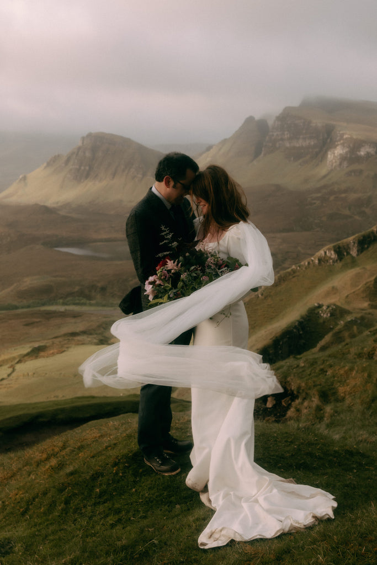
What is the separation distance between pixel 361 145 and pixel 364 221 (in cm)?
796

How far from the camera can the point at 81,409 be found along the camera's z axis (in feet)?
33.8

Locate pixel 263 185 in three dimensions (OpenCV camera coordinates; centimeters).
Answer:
(726, -943, 4131)

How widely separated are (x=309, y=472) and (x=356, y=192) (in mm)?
31192

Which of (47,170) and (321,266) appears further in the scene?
(47,170)

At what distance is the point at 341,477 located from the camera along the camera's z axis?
13.0 feet

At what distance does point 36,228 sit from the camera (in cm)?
3322

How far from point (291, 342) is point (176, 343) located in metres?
7.86

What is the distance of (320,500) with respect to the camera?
3.11m

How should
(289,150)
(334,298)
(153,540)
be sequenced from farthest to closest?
(289,150)
(334,298)
(153,540)

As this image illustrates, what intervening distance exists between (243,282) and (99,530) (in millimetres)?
2313

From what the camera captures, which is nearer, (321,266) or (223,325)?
(223,325)

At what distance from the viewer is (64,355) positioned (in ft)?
58.0

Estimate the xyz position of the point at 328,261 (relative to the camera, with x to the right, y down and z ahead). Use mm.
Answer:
(4575, -696, 13898)

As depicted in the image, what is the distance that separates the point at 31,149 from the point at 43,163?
1003cm

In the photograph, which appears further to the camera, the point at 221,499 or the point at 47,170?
the point at 47,170

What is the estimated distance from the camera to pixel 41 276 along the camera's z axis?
2631cm

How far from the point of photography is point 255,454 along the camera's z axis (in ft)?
14.1

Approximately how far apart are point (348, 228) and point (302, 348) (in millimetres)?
20983

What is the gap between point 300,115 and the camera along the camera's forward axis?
185 ft

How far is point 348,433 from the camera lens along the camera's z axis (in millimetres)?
5477

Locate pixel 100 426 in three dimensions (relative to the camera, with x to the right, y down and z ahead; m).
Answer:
(-1.40, 2.29, 6.72)

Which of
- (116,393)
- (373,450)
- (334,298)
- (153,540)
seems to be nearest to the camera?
(153,540)
